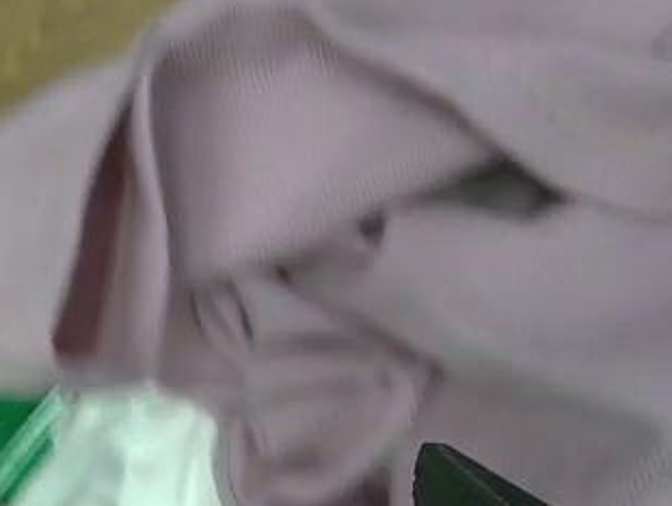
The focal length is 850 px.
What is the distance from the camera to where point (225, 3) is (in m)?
0.186

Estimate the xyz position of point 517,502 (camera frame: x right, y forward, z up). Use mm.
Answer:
(24, 115, -34)

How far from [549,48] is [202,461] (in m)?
0.142

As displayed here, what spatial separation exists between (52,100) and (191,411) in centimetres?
9.7

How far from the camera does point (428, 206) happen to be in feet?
0.665

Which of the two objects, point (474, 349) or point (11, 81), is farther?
point (11, 81)

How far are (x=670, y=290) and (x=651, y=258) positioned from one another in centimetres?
1.0

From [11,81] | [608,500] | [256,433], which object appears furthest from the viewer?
[11,81]

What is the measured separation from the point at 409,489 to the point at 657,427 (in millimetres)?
59

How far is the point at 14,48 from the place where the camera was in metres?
0.282

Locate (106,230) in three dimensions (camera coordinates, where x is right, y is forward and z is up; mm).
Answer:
(-48, 175, 5)

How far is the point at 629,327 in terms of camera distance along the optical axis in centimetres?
18.9

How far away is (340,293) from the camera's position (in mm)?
202

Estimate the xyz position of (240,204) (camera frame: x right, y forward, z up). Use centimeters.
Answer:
(-2.1, 19.1, 1.1)

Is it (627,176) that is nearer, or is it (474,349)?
(474,349)

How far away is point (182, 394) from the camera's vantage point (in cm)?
20.8

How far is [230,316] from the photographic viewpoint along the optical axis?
0.204 meters

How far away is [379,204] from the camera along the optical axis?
19.9 cm

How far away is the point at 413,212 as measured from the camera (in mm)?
201

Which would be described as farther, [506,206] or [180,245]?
[506,206]

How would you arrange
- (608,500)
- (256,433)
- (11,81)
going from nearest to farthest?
(608,500)
(256,433)
(11,81)

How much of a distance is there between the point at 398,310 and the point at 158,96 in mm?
71
